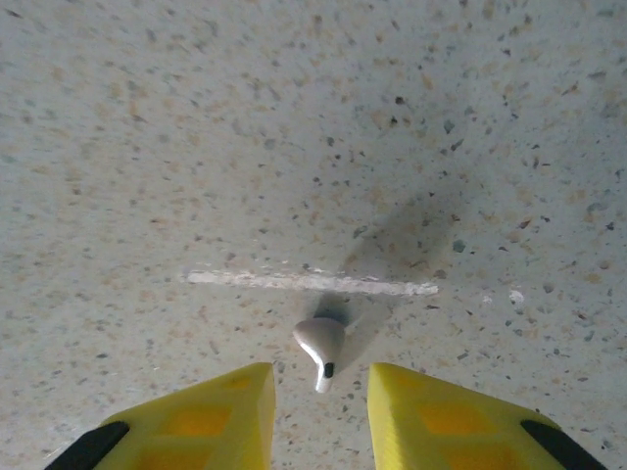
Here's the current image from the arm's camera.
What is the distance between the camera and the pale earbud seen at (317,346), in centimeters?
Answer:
approx. 12.0 centimeters
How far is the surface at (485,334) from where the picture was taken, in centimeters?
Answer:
approx. 11.8 centimeters
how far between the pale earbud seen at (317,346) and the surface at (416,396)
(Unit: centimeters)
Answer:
approx. 5.2 centimeters
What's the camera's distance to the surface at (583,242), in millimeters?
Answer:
approx. 102 millimeters
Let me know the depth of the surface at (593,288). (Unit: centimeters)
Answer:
approx. 10.6 centimeters
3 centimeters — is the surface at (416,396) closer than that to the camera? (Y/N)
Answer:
N
